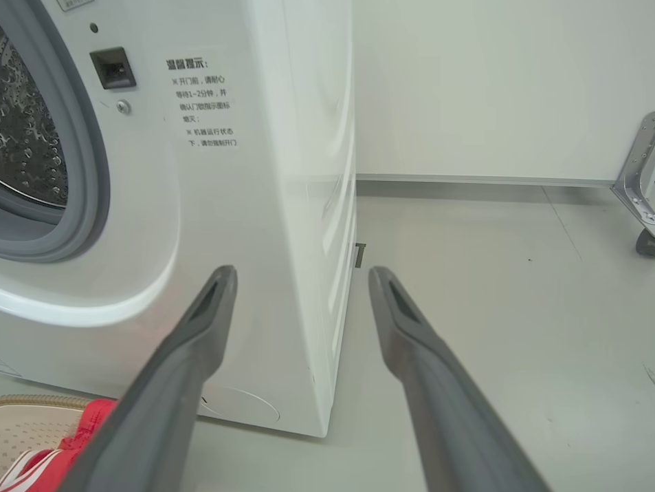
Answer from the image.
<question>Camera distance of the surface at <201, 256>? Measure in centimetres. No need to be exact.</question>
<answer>Looks like 25 centimetres.</answer>
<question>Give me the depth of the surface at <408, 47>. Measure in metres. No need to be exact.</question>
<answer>I'd say 0.76 metres.</answer>
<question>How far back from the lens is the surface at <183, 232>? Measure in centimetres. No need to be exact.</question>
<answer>It's about 24 centimetres away.</answer>
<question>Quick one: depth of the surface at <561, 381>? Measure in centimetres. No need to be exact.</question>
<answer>About 55 centimetres from the camera.</answer>
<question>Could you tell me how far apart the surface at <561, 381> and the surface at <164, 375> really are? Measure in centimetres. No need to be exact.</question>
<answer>Around 65 centimetres, point to point.</answer>
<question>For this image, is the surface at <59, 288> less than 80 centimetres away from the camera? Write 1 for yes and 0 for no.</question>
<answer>1</answer>
